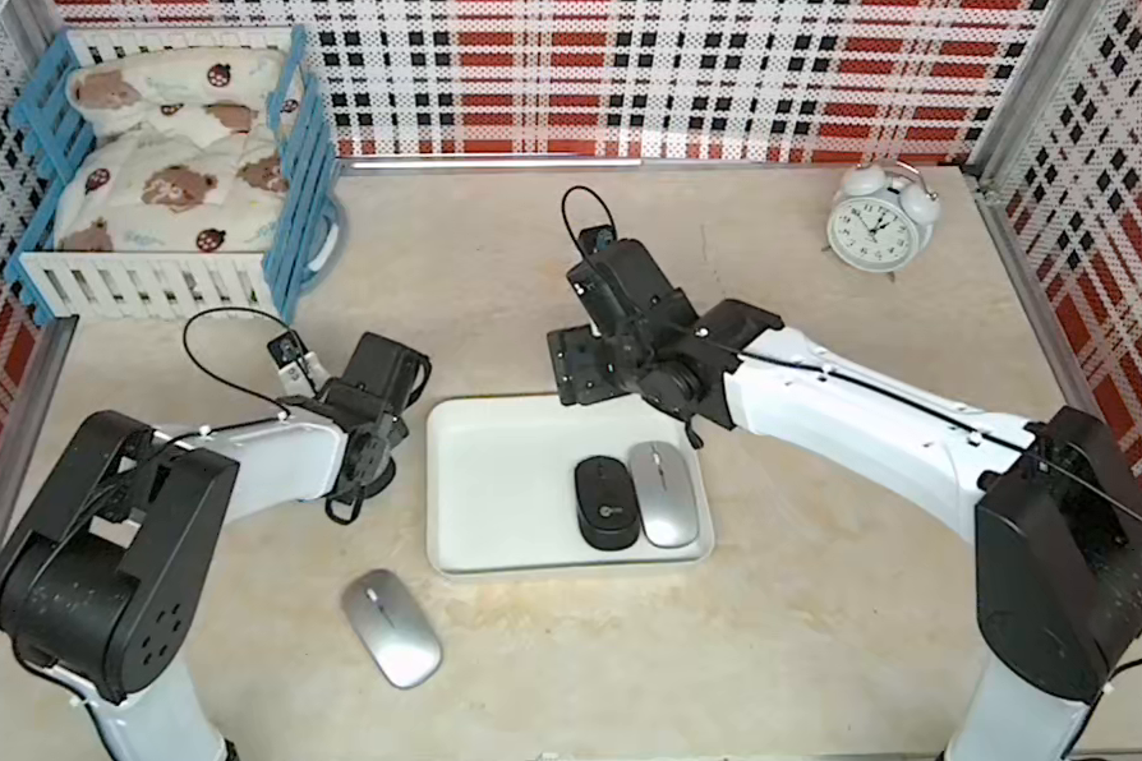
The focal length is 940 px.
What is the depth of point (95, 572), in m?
0.487
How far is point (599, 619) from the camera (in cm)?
86.4
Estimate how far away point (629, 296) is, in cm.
68.3
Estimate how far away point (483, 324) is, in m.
1.082
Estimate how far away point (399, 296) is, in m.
1.101
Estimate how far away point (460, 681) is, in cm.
83.4
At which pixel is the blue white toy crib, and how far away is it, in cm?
(160, 171), 109.1 cm
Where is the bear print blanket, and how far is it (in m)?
(127, 189), 1.088 m
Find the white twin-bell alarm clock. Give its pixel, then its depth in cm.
(882, 221), 106.5 cm
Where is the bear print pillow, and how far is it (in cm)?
(230, 91), 109.5 cm
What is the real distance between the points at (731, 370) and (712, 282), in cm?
51.8
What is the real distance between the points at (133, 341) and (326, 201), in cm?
28.6
